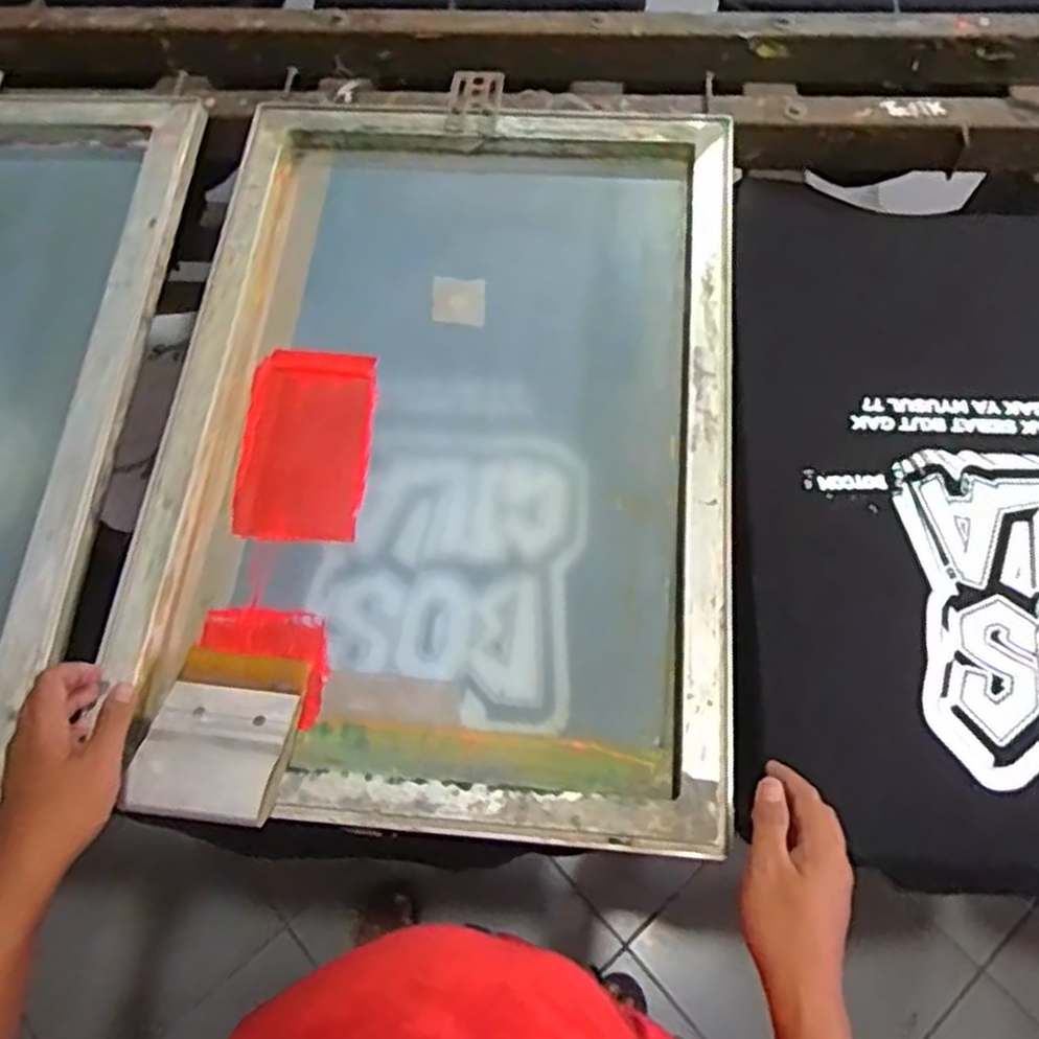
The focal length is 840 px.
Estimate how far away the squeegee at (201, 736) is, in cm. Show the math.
Edges: (231, 655), (196, 820)
True size ≈ 12.0 cm
Apparent size = √((231 − 196)² + (820 − 655)²) = 169 px
Depth = focal length × true size / apparent size = 840 × 12.0 / 169 = 59.6 cm
